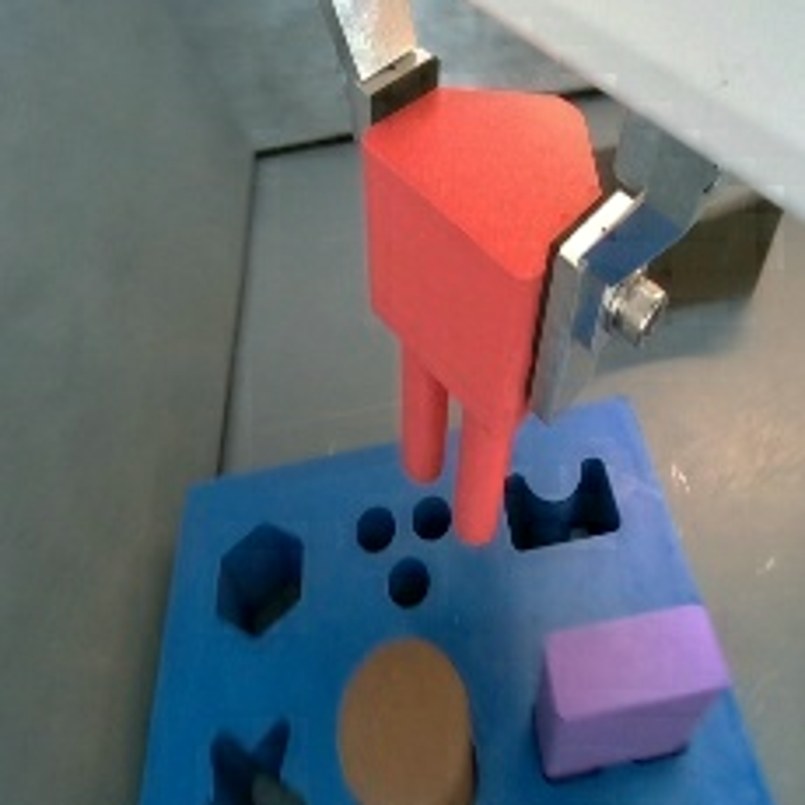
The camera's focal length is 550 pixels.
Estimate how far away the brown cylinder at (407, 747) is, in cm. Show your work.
Physical span ≈ 3.9 cm
Opposite edges: (340, 755), (469, 741)
Span in the image = √((469 − 340)² + (755 − 741)²) = 130 px
Depth = focal length × physical span / span in the image = 550 × 3.9 / 130 = 16.5 cm
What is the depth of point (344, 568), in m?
0.249
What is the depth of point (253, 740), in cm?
21.5
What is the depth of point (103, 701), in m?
0.240
